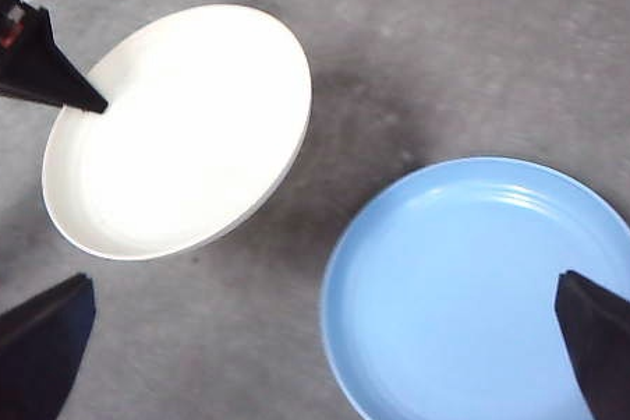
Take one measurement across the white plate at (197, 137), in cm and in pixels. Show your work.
Real size ≈ 19.3 cm
Opposite edges: (71, 242), (286, 27)
Apparent size = √((286 - 71)² + (242 - 27)²) = 304 px
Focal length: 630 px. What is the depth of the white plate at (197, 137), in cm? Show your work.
Distance from the camera = focal length · real size / apparent size = 630 · 19.3 / 304 = 40.0 cm
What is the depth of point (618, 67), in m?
0.47
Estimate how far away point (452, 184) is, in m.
0.45
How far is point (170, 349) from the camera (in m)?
0.46
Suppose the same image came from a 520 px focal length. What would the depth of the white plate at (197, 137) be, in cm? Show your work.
Distance from the camera = focal length · real size / apparent size = 520 · 19.3 / 304 = 33.0 cm
